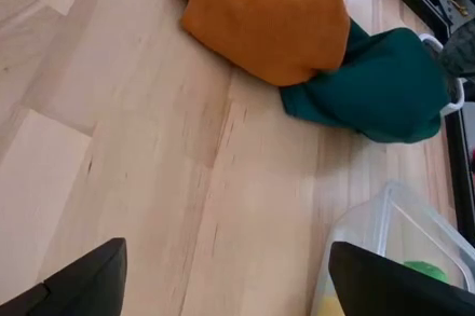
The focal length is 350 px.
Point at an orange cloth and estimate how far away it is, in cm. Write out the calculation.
Pixel: (279, 36)
Opposite edges: (202, 42), (345, 42)
Size in pixels = 345 - 202 = 143 px
Real size ≈ 12.1 cm
Distance from the camera = focal length * real size / size in pixels = 350 * 12.1 / 143 = 29.6 cm
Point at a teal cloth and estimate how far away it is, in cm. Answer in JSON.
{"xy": [380, 97], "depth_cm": 33.5}
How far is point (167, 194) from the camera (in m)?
0.251
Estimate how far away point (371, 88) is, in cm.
33.6
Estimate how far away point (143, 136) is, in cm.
25.4
